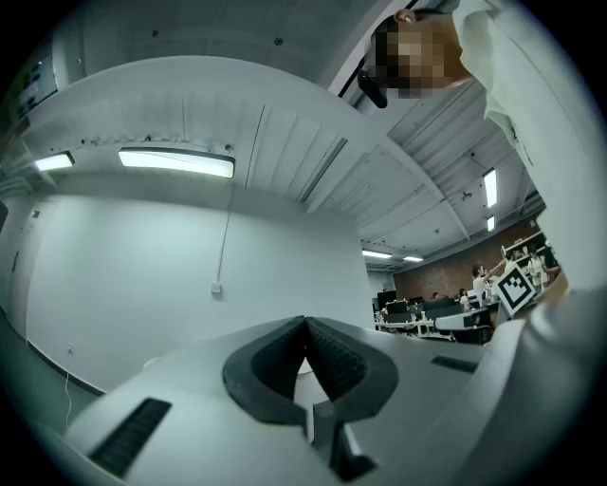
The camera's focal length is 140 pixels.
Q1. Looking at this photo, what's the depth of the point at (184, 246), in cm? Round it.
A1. The camera is 121 centimetres from the point at (184, 246).

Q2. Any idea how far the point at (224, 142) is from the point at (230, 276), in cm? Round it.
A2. I get 138 centimetres.

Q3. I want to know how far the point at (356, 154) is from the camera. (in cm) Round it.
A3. 124 centimetres, roughly.

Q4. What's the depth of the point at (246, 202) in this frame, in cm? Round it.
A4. It's 171 centimetres away.

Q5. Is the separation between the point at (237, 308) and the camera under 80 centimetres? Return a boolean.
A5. False

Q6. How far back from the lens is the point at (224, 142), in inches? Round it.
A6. Estimated at 47 inches.

